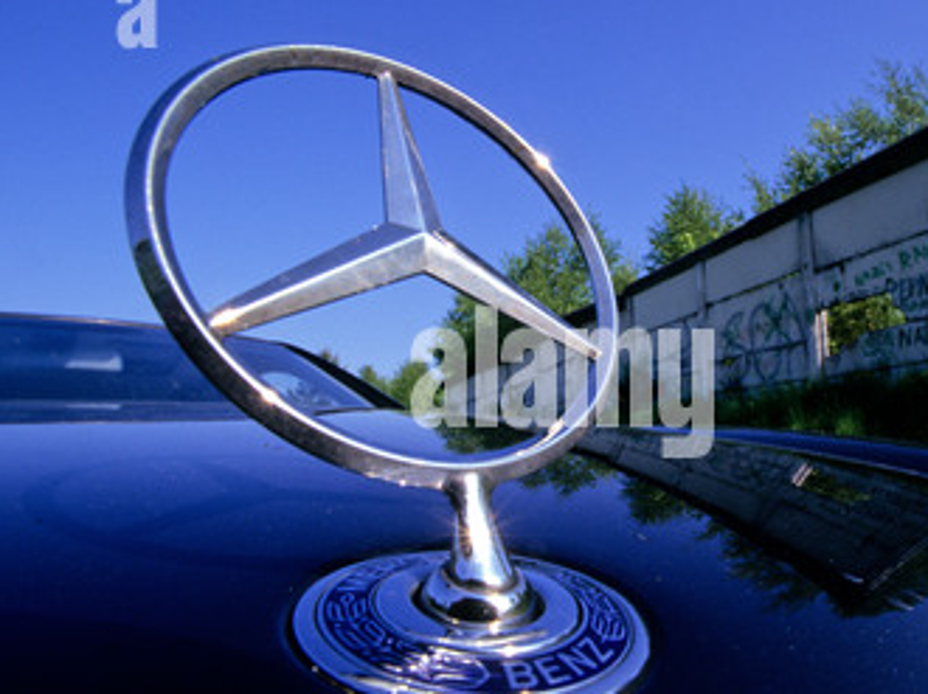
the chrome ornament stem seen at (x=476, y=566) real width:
0.5 inches
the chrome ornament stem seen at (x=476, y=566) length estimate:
0.9 inches
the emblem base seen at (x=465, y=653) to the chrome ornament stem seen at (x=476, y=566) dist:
0.6 inches
